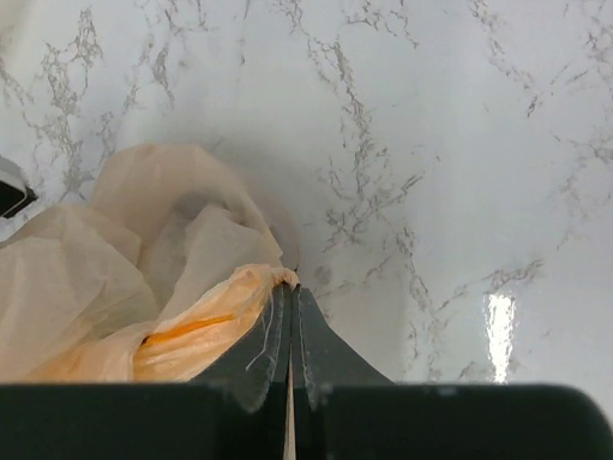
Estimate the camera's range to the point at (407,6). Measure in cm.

31.9 centimetres

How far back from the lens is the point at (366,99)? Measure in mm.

326 millimetres

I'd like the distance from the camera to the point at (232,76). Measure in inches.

14.1 inches

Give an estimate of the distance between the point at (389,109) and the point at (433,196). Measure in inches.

2.6 inches

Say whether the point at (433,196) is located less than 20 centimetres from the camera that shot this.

no

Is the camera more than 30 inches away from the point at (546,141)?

no

